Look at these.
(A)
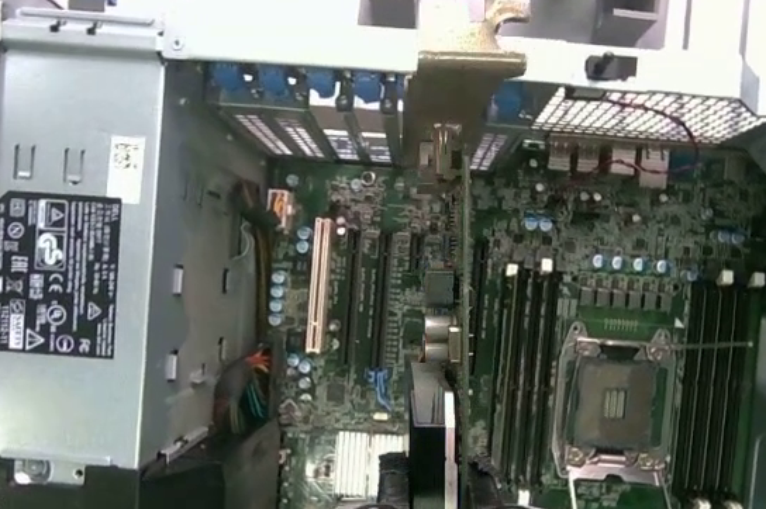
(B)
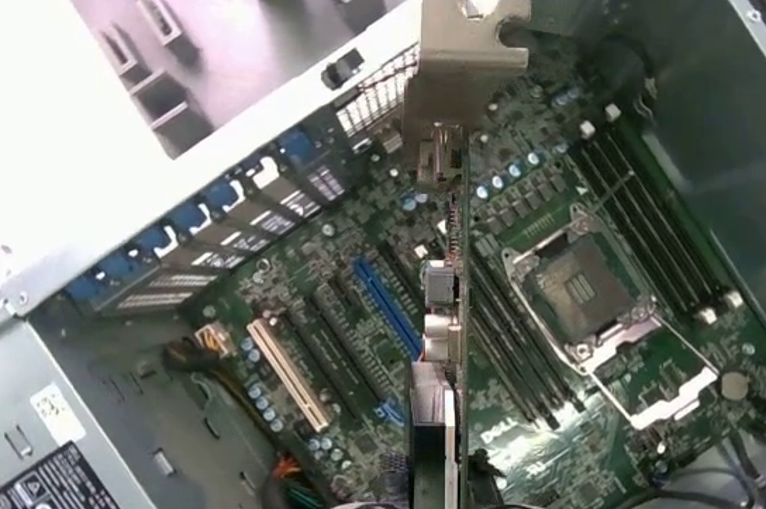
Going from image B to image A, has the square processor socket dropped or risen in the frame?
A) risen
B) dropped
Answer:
B
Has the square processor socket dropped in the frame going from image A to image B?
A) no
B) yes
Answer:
A
